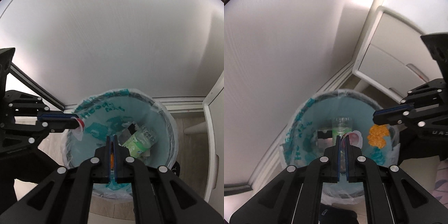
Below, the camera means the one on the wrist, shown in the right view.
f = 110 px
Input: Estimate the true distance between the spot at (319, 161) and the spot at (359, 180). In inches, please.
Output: 1.3 inches
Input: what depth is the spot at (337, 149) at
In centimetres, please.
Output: 9.4 centimetres
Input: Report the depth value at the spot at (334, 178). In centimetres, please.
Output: 6.4 centimetres
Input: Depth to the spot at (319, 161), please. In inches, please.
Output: 2.9 inches
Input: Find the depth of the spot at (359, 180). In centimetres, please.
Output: 6.5 centimetres
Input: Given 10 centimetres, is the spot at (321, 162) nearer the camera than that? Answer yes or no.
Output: yes
